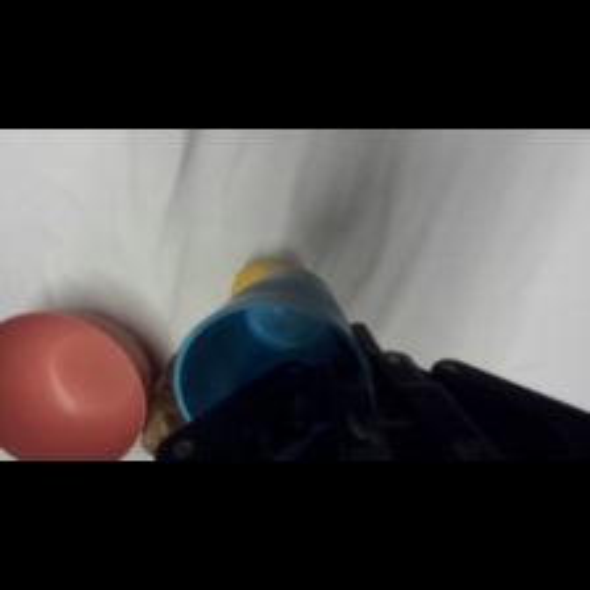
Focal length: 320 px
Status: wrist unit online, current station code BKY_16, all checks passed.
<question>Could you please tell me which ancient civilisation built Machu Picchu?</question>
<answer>Machu Picchu was built by the Inca civilisation in the fifteenth century.</answer>
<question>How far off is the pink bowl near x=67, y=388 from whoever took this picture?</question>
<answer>36.7 cm</answer>
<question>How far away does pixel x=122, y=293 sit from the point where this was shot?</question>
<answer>34.7 cm</answer>
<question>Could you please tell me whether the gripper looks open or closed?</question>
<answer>It's hard to tell</answer>
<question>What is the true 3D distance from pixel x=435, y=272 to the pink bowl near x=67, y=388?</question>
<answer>43.2 cm</answer>
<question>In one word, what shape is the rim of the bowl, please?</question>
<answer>Round</answer>
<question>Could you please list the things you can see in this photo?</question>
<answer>I can see a pinkish-red bowl, a blue cup, a yellow object, a brown object, a black gripper and a pale cloth.</answer>
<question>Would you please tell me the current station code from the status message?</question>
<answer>The current station code is BKY_16.</answer>
